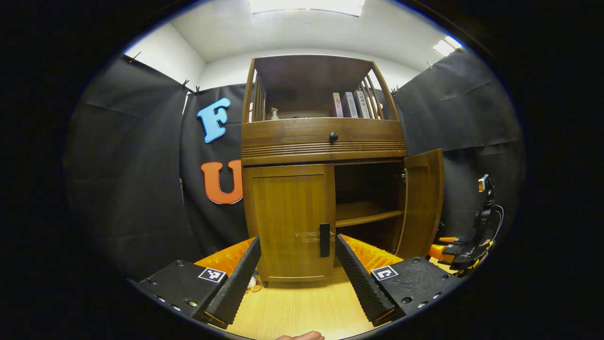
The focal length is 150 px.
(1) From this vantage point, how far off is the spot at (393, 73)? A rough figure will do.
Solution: 138cm
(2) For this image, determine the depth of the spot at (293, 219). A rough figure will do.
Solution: 42cm
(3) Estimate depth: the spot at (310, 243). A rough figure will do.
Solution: 42cm
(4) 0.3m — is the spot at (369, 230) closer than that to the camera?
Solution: No
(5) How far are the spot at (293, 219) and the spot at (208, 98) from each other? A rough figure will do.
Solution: 108cm
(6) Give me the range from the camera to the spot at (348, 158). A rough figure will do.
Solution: 42cm
